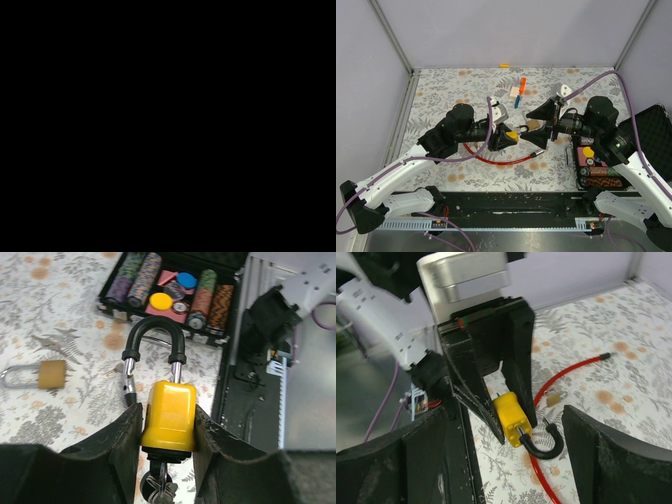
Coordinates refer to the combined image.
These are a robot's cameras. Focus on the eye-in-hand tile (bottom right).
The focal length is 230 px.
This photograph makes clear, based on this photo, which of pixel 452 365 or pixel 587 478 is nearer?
pixel 587 478

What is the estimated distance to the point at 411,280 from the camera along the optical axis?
0.25m

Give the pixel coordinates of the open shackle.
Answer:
[542,454]

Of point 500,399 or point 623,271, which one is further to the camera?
point 623,271

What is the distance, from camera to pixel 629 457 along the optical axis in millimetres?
66

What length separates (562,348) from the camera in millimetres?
671

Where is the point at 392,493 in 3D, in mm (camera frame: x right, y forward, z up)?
(-37, 76, -39)

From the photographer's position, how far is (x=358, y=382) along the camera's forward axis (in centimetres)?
71.6

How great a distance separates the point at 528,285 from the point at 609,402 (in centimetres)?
49.3

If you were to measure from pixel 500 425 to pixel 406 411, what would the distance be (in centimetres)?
48.4

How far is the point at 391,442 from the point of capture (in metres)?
0.08

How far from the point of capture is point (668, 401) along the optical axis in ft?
1.72

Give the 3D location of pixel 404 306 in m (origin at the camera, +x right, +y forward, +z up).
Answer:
(-0.329, 0.757, 0.238)

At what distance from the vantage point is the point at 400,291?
0.830ft

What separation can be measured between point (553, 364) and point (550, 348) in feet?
0.20

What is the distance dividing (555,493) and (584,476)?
15.50 inches

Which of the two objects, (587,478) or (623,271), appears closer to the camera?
(587,478)

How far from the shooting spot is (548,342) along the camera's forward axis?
695 millimetres
